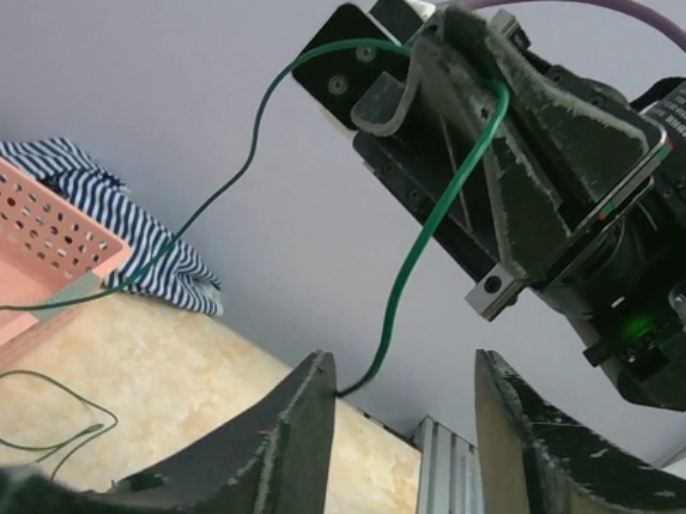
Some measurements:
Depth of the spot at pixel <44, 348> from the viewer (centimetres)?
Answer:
About 55.0 centimetres.
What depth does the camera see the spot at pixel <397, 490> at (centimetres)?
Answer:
About 65.4 centimetres.
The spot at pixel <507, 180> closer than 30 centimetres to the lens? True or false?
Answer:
True.
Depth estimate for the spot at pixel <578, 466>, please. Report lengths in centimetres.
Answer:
About 7.7 centimetres.
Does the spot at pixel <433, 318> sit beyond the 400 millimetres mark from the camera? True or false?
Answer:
True.
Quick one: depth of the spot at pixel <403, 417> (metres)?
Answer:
About 0.807 metres.
